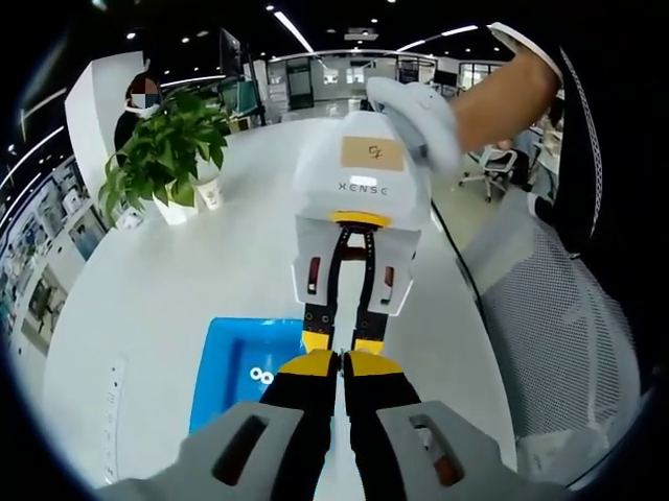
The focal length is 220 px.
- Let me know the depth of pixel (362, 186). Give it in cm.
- approx. 8.0 cm
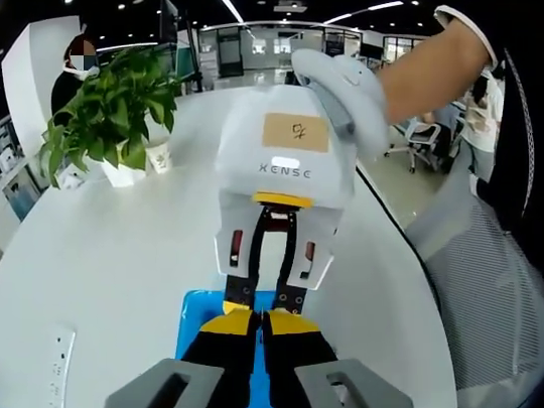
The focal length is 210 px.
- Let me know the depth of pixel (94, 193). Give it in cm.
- approx. 45.5 cm
